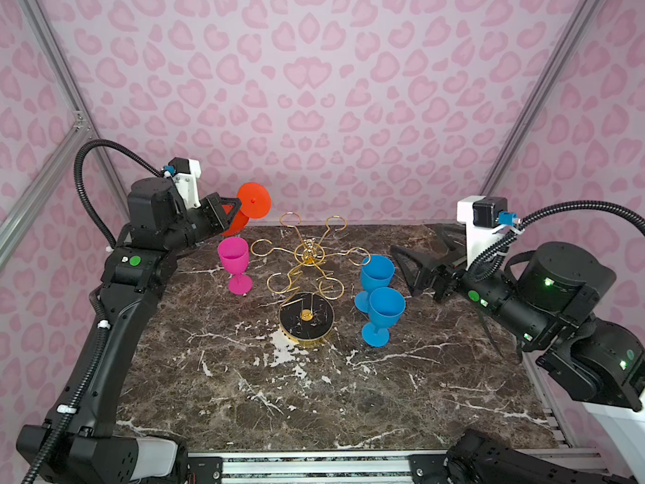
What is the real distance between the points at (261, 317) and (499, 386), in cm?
63.0
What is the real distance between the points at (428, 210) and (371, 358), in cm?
59.4
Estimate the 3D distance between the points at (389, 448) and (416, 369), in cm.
20.7
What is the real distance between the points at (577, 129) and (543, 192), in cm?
16.8
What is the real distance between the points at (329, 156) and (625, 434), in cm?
87.7
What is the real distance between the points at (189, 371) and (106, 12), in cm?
86.3
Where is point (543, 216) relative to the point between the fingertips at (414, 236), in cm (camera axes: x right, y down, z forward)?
9.1, -1.5, -14.8
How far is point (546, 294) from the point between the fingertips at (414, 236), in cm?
20.2
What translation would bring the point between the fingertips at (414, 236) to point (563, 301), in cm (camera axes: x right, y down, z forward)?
8.9, 7.5, -17.8
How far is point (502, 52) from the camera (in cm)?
84.8
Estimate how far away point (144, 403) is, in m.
0.85
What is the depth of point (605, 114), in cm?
74.8
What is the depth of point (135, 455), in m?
0.47
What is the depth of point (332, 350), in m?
0.94
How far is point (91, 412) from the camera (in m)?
0.40
